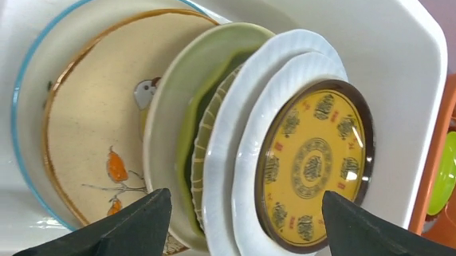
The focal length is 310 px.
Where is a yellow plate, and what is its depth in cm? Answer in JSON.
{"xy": [317, 148], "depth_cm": 27.2}
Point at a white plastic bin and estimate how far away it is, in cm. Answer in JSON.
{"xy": [391, 45], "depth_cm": 27.1}
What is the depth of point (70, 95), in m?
0.201
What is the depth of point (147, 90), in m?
0.241
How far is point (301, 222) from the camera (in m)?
0.278
